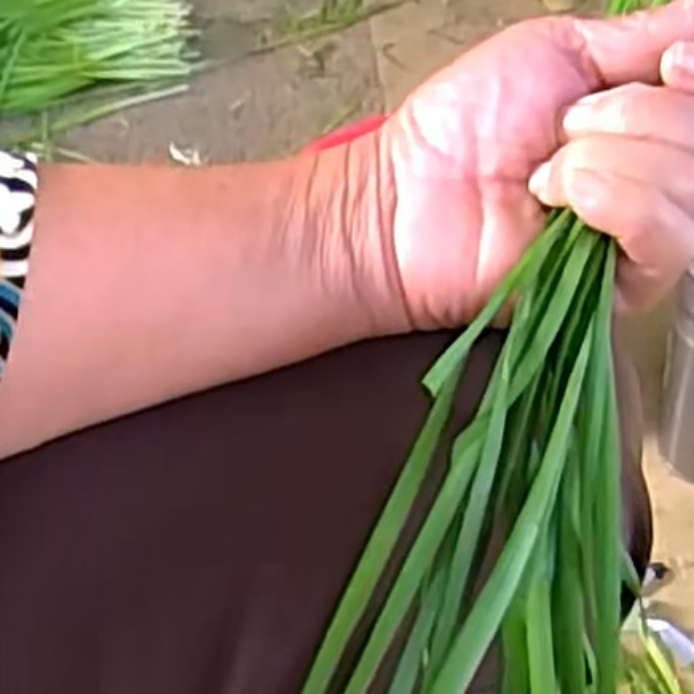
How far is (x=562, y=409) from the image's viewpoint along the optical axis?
0.878ft

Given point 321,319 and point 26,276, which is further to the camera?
point 321,319

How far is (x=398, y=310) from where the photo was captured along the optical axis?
316 millimetres

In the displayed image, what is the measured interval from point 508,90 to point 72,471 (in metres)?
0.157

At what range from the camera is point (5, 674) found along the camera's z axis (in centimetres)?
30.1

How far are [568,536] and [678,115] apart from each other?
119mm

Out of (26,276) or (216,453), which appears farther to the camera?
(216,453)

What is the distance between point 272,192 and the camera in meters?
0.314

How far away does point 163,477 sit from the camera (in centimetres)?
31.0

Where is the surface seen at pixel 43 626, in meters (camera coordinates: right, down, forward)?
(-0.081, 0.075, 0.304)

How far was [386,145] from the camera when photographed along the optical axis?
32.2 centimetres

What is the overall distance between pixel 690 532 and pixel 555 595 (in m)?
0.582

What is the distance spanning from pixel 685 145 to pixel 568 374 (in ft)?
0.241

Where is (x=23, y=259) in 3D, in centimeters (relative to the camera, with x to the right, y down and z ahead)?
(-7.8, -2.1, 27.9)

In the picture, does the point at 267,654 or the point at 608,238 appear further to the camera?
the point at 267,654

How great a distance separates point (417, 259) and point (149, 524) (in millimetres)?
103

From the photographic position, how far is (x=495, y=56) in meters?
0.320

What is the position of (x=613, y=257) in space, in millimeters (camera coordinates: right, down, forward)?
(70, -23, 292)

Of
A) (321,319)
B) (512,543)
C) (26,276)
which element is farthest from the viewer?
(321,319)

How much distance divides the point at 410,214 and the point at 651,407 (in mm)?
641

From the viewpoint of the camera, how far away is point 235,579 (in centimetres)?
31.6

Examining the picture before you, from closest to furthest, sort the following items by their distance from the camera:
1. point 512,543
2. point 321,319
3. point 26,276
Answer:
1. point 512,543
2. point 26,276
3. point 321,319

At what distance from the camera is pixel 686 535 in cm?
79.3
